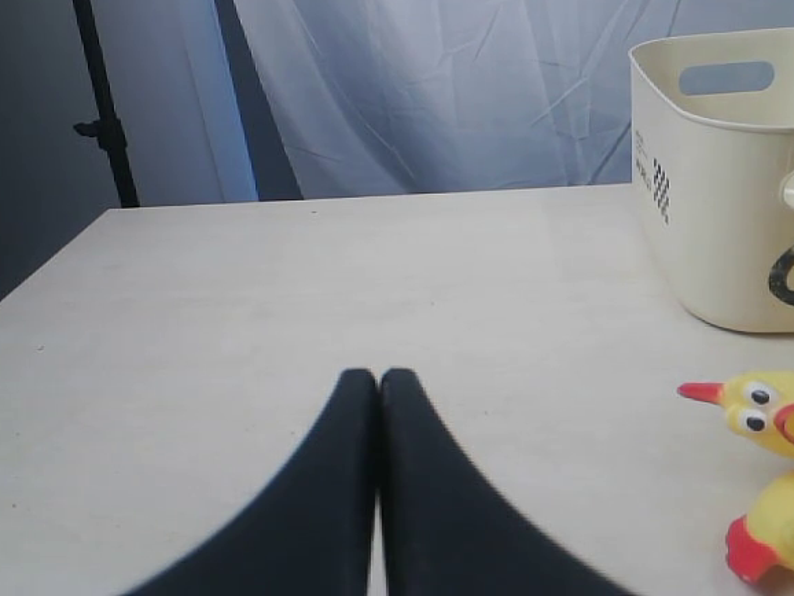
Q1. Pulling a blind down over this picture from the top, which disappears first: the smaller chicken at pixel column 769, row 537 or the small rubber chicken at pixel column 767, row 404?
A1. the small rubber chicken

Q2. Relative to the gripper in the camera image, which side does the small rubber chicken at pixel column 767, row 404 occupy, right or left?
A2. right

